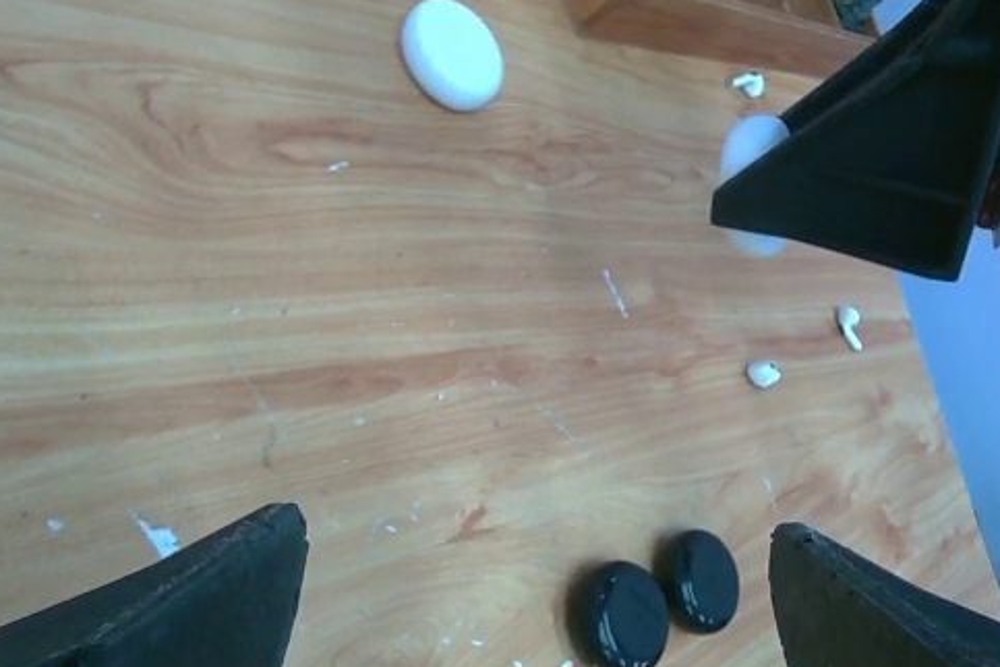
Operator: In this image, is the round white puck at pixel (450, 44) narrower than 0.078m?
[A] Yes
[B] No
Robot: A
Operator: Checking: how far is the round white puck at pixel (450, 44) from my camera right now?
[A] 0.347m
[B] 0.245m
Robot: A
